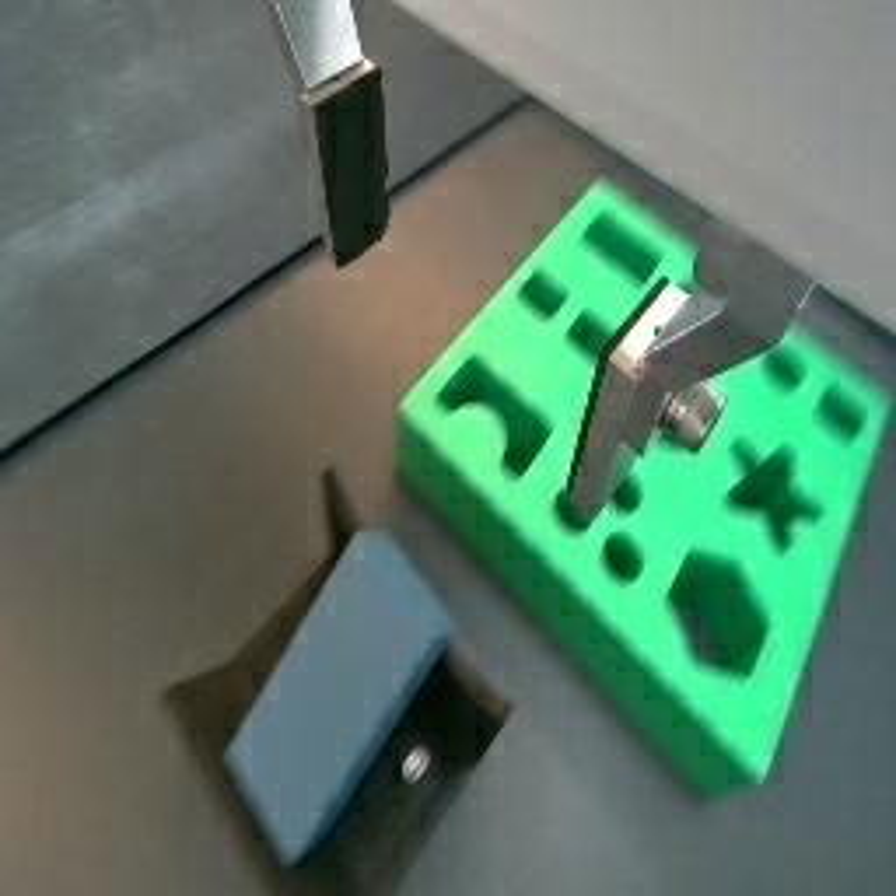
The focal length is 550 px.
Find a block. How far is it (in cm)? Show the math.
Location: (694, 600)
Edge pixels: (549, 626), (805, 334)
Size in the image = √((805 - 549)² + (626 - 334)²) = 388 px
True size ≈ 24.0 cm
Distance = focal length · true size / size in the image = 550 · 24.0 / 388 = 34.0 cm
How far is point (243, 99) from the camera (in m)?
0.391
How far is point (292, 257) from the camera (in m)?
0.418
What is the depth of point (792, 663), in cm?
27.3
